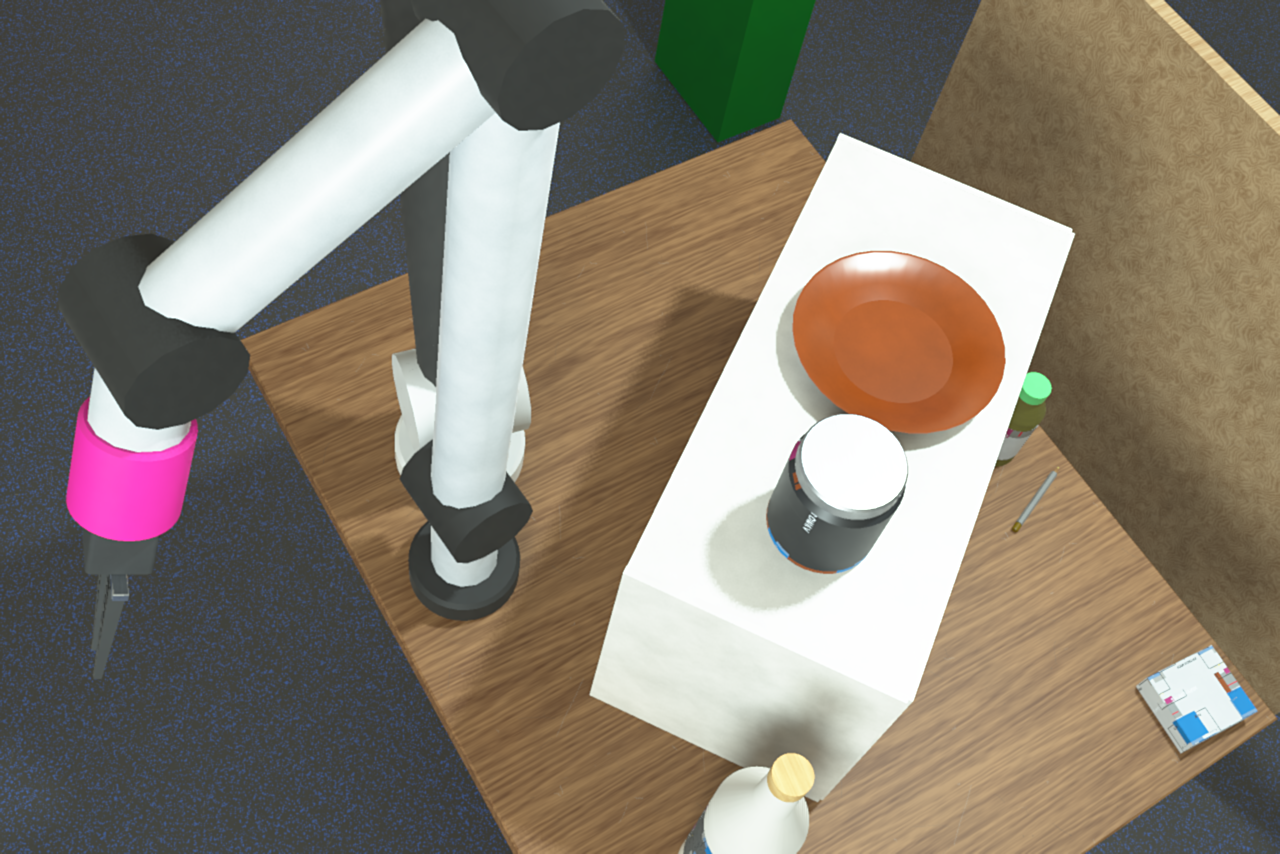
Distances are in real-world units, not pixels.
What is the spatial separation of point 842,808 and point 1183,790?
3.167 feet

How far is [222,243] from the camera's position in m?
0.77

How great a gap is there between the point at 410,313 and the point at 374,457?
0.18 meters

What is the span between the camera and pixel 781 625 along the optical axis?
40.36 inches

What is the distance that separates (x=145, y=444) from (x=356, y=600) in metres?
1.16

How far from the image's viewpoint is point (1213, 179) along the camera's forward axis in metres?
1.50

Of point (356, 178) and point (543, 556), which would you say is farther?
point (543, 556)

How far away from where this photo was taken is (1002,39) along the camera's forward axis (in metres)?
1.70

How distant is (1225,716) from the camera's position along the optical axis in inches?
51.63

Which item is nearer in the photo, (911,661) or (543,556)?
(911,661)

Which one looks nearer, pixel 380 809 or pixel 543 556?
pixel 543 556

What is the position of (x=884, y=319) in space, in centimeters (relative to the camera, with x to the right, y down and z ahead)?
(20.9, -9.2, 117.3)

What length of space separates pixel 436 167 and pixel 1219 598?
1.25 meters

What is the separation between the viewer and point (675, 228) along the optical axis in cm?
155.7

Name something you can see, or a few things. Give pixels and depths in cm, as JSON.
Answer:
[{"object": "bottle", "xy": [756, 811], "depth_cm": 100.0}, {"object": "plate", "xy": [899, 341], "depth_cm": 116.3}]

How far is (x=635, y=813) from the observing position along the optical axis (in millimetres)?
1224

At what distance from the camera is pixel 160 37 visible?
245.2cm

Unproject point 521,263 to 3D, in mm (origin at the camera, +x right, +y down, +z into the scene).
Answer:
(-75, -103, 866)
